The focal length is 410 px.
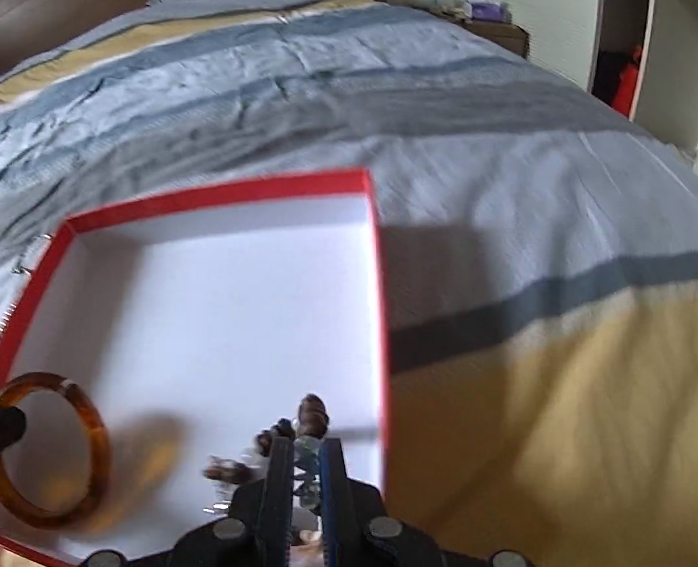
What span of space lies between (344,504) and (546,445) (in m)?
0.105

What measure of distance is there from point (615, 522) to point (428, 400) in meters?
0.101

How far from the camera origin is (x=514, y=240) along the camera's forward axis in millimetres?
228

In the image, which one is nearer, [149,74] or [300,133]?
[300,133]

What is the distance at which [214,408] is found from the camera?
0.564 ft

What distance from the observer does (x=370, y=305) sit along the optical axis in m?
0.203

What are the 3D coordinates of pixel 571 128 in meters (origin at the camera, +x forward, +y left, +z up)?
(0.357, -0.234, 0.169)

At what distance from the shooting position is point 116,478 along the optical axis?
0.146 m

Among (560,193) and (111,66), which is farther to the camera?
(111,66)

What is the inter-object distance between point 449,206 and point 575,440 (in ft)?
0.537

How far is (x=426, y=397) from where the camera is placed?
0.168m

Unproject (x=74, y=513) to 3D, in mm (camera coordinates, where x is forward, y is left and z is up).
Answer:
(127, 121, -99)

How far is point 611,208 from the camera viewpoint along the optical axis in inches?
9.86

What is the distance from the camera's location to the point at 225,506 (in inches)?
5.47

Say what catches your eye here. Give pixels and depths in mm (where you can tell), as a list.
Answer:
- brown beaded bracelet [310,411]
- box [214,197]: 224 mm
- bangle [95,428]

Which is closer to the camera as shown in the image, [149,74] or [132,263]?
[132,263]

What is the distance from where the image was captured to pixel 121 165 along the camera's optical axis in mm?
355

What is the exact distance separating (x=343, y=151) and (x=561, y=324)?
8.09 inches
